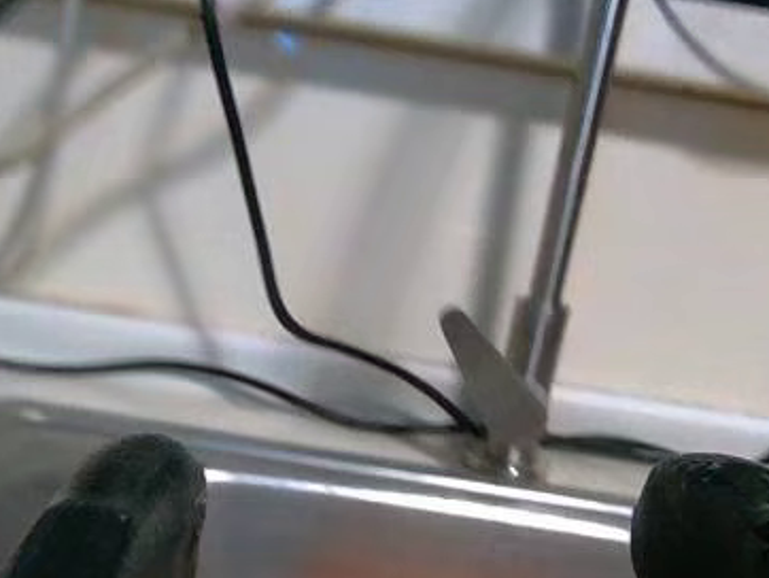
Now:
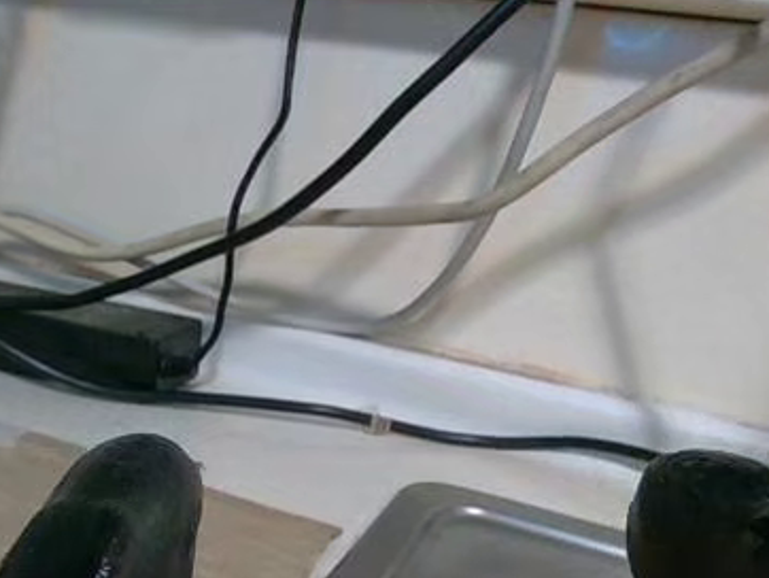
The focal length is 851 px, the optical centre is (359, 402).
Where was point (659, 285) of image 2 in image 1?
[201, 230]
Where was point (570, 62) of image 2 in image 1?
[105, 45]
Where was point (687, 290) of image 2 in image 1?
[222, 233]
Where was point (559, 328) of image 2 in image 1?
[128, 270]
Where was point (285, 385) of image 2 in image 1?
out of view
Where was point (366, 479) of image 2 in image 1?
out of view
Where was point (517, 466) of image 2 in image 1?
[95, 386]
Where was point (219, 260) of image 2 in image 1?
out of view
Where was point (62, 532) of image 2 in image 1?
on the gripper
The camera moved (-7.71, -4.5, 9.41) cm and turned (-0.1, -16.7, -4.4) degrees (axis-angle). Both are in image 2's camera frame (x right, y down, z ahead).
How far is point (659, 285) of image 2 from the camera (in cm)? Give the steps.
In image 1: (201, 230)
Lens distortion: small
Corrected for the turn = (201, 230) rotated by (0.1, 16.7, 4.4) degrees = (465, 228)
Disparity in x = 465 - 659 = -194 px
Pixels from centre = 465 - 359 = 106 px
Depth = (focal length * move right - pixels from centre * move ahead) / disparity = (851 * (-7.71) - 106 * 9.41) / (-194) = (-6561.21 - 997.46) / (-194) = -7558.67 / (-194) = 39.0 cm
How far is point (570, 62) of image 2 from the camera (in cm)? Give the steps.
In image 1: (105, 45)
Lens distortion: small
Corrected for the turn = (105, 45) rotated by (0.1, 16.7, 4.4) degrees = (387, 48)
Disparity in x = 387 - 570 = -183 px
Pixels from centre = 387 - 359 = 28 px
Depth = (focal length * move right - pixels from centre * move ahead) / disparity = (851 * (-7.71) - 28 * 9.41) / (-183) = (-6561.21 - 263.48) / (-183) = -6824.69 / (-183) = 37.3 cm
